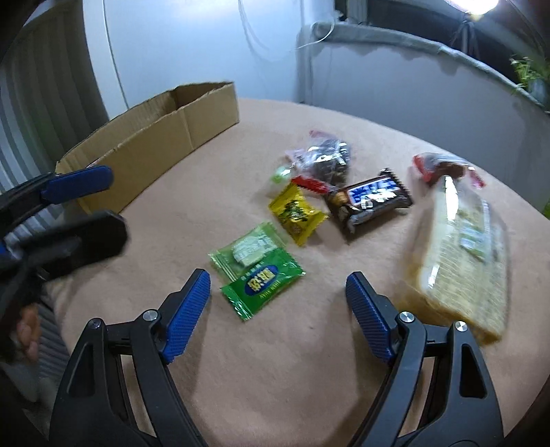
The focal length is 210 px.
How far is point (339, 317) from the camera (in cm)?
10.8
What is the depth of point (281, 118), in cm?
29.6
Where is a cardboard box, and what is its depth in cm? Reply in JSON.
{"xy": [146, 140], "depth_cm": 17.7}
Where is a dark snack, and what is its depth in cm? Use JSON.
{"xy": [356, 204], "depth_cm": 14.2}
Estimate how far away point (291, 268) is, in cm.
12.7
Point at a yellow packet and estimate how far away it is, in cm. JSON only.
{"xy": [298, 218], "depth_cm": 14.7}
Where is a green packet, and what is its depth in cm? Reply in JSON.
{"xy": [277, 270], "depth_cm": 12.6}
